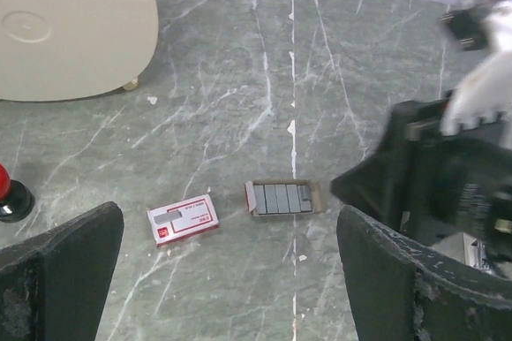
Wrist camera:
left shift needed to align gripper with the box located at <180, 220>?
Yes.
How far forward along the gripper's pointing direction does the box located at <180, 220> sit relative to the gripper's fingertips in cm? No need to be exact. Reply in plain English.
About 13 centimeters along the axis.
